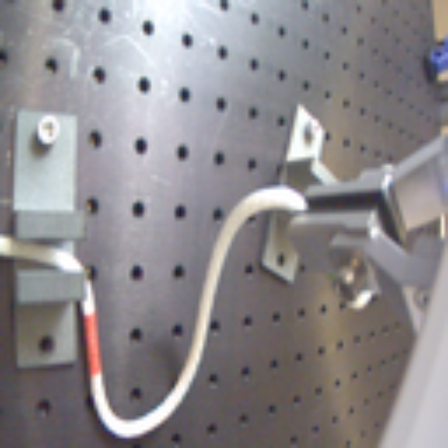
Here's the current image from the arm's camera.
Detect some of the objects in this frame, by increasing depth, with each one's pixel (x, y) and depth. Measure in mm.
- silver metal bracket: [47, 211], 133 mm
- silver metal bracket: [302, 166], 228 mm
- blue object: [439, 61], 380 mm

